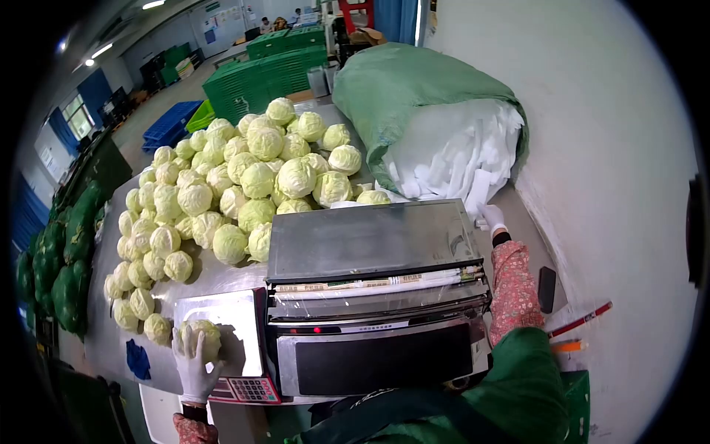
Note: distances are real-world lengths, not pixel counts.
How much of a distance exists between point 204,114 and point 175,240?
2206 millimetres

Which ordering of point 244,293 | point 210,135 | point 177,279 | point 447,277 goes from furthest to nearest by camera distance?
point 210,135 > point 177,279 > point 244,293 > point 447,277

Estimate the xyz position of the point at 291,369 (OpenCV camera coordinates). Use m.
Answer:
(-0.151, 0.309, 0.424)

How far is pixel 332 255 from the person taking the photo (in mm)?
481

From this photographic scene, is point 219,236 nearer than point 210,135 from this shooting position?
Yes

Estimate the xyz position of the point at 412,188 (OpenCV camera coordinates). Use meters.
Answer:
(0.161, -0.131, 0.660)

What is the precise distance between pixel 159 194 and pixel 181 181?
99 millimetres

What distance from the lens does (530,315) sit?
0.28 meters

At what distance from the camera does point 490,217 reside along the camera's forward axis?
1.671 feet

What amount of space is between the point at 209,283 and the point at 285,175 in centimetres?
44.6

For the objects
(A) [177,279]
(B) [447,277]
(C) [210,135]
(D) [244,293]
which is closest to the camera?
(B) [447,277]

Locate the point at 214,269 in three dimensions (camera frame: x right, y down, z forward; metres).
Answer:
(-0.488, 0.129, 0.647)

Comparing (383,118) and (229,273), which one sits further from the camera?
(229,273)

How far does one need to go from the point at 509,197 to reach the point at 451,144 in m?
0.41

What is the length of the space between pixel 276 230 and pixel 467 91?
24.15 inches

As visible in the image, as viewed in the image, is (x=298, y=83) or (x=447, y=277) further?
(x=298, y=83)

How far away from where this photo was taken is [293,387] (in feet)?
1.33

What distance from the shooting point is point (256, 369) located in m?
0.41

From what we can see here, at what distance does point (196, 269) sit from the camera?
2.128ft

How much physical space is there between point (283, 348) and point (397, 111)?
0.63 metres

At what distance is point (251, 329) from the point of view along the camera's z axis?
458 mm

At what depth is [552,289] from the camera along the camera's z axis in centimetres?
53.8

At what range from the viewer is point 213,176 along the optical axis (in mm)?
638
